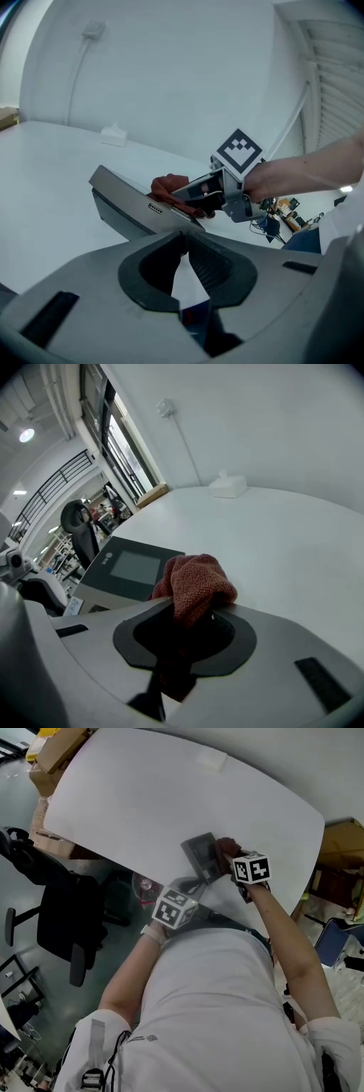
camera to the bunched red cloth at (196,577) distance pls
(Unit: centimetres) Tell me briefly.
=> The depth is 8.8 centimetres.
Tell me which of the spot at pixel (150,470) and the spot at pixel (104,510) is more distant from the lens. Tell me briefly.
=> The spot at pixel (104,510), I'd say.
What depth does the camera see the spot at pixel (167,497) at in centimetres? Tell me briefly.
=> Depth: 67.5 centimetres.
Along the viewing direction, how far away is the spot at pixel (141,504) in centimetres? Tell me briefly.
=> Maybe 82.2 centimetres.
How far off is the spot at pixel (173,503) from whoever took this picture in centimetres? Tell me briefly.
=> The spot at pixel (173,503) sits about 50.8 centimetres away.
